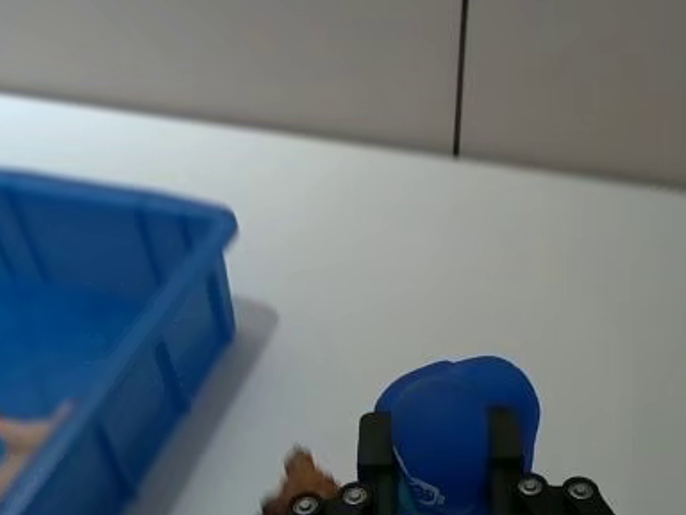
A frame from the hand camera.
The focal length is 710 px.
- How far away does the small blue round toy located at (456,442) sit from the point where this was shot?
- 15.9 cm
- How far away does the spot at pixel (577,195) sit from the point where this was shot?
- 46.0 cm
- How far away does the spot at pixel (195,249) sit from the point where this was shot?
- 32.6 cm
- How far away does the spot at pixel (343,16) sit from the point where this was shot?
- 47.2 cm
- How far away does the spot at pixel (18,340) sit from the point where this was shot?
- 38.1 cm
